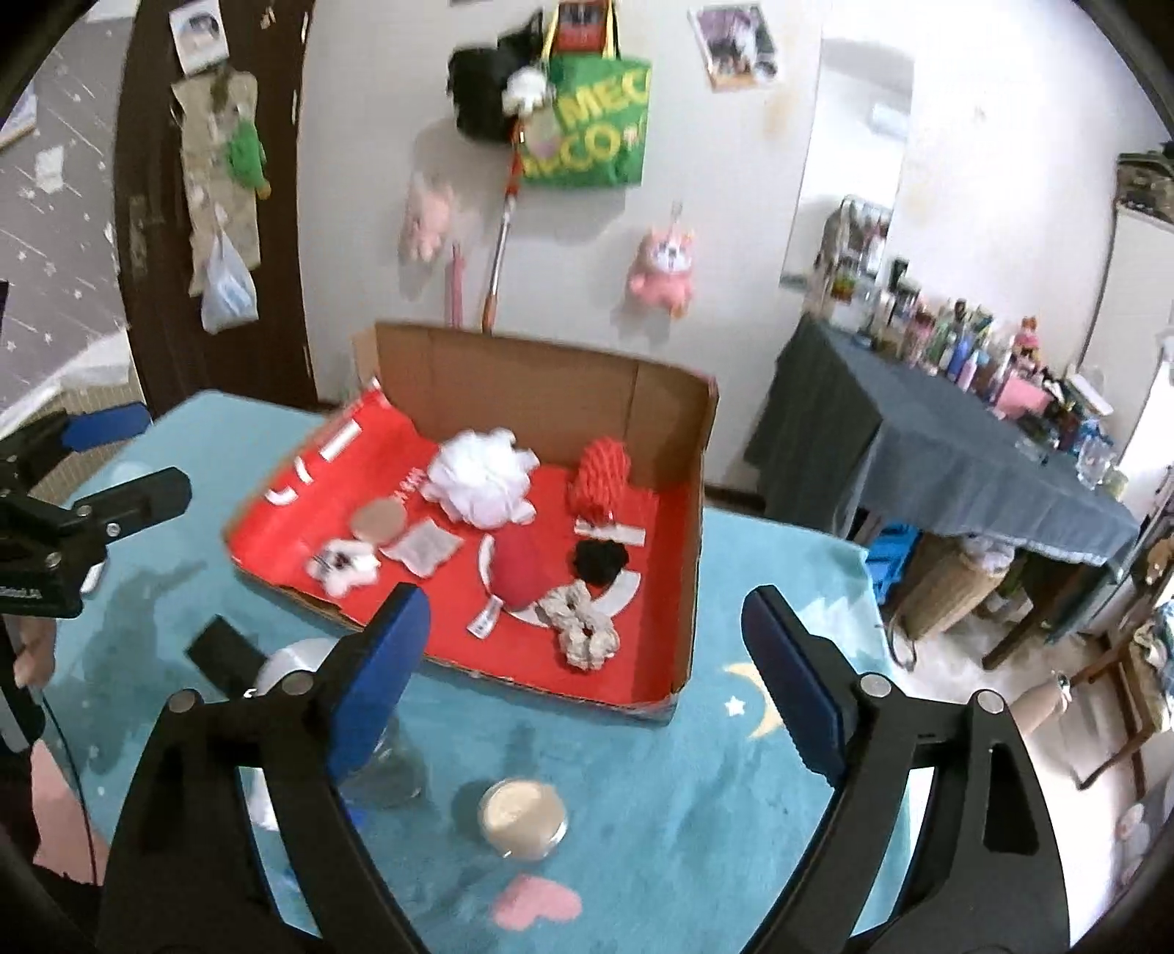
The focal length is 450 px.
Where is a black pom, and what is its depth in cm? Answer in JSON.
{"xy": [601, 561], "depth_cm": 35.2}
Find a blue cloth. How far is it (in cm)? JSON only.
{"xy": [690, 820], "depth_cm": 21.3}
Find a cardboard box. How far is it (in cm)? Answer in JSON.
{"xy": [560, 395], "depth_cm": 43.5}
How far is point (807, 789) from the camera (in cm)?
22.5
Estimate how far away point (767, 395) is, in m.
1.353
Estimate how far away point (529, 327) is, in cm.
141.2
